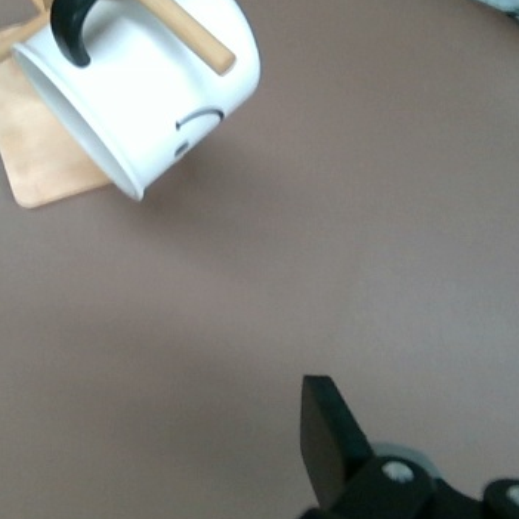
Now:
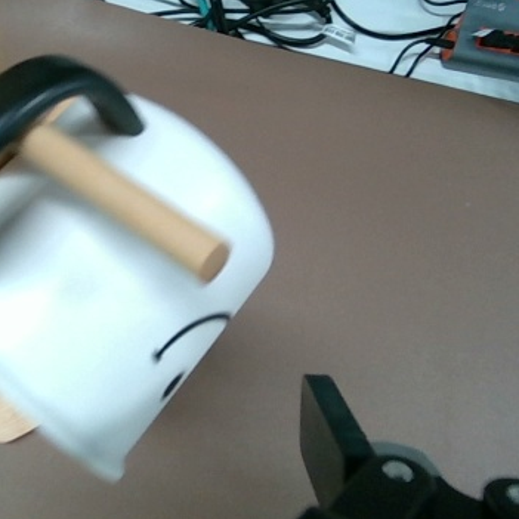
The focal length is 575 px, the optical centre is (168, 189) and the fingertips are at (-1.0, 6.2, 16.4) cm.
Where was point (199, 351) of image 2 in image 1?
[200, 134]
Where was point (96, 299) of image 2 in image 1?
[150, 81]
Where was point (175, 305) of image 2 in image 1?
[194, 92]
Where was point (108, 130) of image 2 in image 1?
out of view
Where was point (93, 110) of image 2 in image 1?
out of view
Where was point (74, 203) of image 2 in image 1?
[143, 22]
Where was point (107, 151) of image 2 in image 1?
out of view
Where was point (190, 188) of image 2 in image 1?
[214, 25]
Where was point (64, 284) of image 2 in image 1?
[132, 70]
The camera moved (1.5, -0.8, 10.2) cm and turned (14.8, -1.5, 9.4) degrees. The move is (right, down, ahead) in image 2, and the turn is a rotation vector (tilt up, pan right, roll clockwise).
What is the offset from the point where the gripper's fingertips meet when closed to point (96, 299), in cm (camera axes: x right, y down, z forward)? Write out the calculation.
Match in image 1: (150, 81)
Lens distortion: small
Corrected for the turn = (150, 81) rotated by (-14.8, 1.5, -9.4) degrees = (160, 233)
Disparity in y = 233 - 299 = -66 px
Pixels from centre = 233 - 189 = 44 px
Depth = (focal length × move down - pixels from centre × move ahead) / disparity = (575 × (-0.8) - 44 × 10.2) / (-66) = (-460 - 448.8) / (-66) = -908.8 / (-66) = 13.8 cm
Right of the camera = (x - centre x) × depth / focal length = (96 - 168) × 13.8 / 575 = -1.7 cm
Down from the camera = (y - centre y) × depth / focal length = (299 - 189) × 13.8 / 575 = 2.6 cm
From the fingertips = (right, down, depth) - fingertips = (-1.7, 2.6, 13.8) - (-1.0, 6.2, 16.4) = (-0.7, -3.6, -2.6) cm
Between the fingers? no
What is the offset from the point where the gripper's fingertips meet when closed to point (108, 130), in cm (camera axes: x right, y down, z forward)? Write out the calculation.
Match in image 1: out of view, so can't triangulate
Estimated depth ≈ 15.9 cm
Right of the camera = (x - centre x) × depth / focal length = (108 - 168) × 15.9 / 575 = -1.7 cm
Down from the camera = (y - centre y) × depth / focal length = (130 - 189) × 15.9 / 575 = -1.6 cm
From the fingertips = (right, down, depth) - fingertips = (-1.7, -1.6, 15.9) - (-1.0, 6.2, 16.4) = (-0.7, -7.8, -0.5) cm
Between the fingers? no
